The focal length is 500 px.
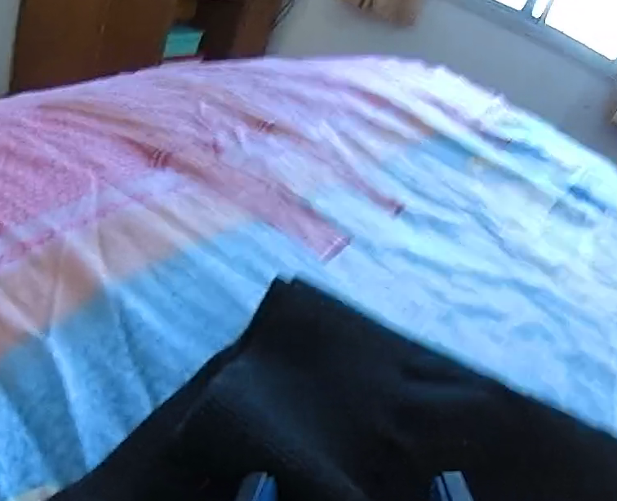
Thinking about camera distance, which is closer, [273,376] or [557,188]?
[273,376]

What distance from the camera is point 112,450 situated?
0.458ft

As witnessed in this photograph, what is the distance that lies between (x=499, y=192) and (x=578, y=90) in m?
1.839

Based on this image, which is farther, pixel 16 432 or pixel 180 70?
pixel 180 70

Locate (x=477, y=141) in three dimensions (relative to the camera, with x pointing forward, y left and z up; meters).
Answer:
(0.692, -0.240, 0.167)

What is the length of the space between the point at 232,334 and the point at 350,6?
2393 millimetres

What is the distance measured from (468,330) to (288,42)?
2.435 metres

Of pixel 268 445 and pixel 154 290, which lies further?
pixel 154 290

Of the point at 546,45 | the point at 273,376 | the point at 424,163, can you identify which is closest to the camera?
the point at 273,376

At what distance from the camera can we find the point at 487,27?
6.681ft

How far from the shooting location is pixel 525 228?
0.480 meters

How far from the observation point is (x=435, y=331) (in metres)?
0.266

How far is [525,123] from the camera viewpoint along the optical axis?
43.90 inches

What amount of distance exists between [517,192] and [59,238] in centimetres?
51.4

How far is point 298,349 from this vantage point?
17.4 cm

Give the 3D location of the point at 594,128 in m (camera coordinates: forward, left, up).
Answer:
(1.957, -1.253, 0.617)

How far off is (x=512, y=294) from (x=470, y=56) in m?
2.089

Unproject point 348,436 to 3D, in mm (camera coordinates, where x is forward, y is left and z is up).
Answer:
(147, -12, -58)

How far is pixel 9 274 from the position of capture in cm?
18.9

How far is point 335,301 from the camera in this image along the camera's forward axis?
201 millimetres

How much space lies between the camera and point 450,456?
6.05 inches

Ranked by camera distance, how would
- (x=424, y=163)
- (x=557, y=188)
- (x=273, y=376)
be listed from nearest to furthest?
(x=273, y=376)
(x=424, y=163)
(x=557, y=188)

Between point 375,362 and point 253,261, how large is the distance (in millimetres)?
99
